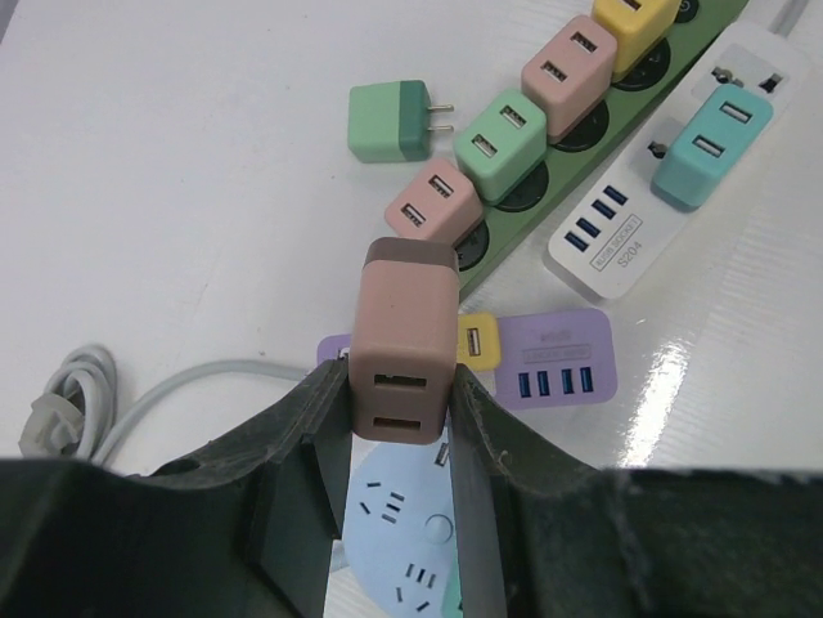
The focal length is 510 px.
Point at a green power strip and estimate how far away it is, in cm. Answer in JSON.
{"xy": [633, 99], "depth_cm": 26.4}
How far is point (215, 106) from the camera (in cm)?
34.0
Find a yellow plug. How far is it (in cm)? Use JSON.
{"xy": [479, 334], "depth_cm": 22.3}
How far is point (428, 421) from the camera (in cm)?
9.5
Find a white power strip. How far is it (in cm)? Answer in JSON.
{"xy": [630, 225], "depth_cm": 25.7}
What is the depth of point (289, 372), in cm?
31.2
